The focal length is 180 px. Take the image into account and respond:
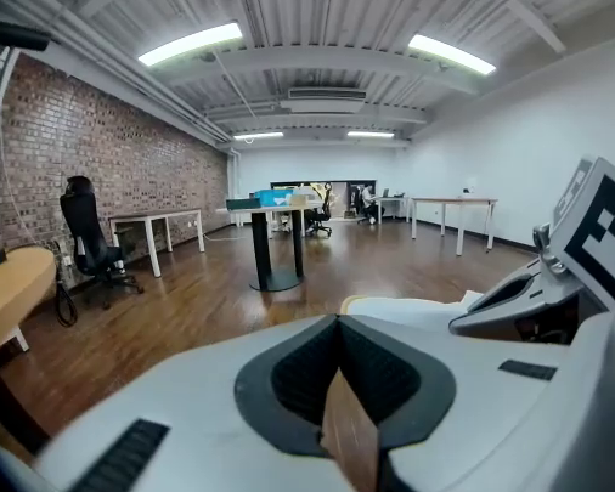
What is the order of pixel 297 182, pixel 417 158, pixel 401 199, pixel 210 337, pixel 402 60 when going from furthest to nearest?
pixel 297 182 > pixel 401 199 > pixel 417 158 > pixel 402 60 > pixel 210 337

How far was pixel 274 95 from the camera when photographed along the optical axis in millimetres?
3090

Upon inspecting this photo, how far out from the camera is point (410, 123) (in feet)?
13.451

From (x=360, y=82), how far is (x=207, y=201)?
15.135 ft

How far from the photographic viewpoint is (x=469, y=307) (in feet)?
0.512

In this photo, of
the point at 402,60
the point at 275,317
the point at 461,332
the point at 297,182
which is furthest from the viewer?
the point at 297,182

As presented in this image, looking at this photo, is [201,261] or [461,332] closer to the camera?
[461,332]

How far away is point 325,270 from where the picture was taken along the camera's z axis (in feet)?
6.910

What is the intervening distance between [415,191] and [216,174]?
588.5 centimetres

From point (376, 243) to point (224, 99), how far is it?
14.110 ft

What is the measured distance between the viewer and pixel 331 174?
17.943 feet

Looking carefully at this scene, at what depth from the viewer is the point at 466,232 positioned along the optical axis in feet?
9.804

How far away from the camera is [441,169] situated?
3373mm

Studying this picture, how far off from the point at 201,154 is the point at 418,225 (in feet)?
20.100

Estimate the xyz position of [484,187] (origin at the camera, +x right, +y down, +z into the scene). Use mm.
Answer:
(3184, -976, 2320)

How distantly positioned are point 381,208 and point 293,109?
12.461 feet

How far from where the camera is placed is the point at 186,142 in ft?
11.341

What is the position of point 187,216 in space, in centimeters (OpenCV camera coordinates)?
(-272.9, -59.5, 382.3)

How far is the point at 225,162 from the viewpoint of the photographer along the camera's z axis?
5.526 m

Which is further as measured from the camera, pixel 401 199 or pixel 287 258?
pixel 401 199

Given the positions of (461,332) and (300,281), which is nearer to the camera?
(461,332)

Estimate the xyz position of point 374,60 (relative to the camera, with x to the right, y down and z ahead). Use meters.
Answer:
(0.902, -2.660, 1.727)

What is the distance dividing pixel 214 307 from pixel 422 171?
531.2cm
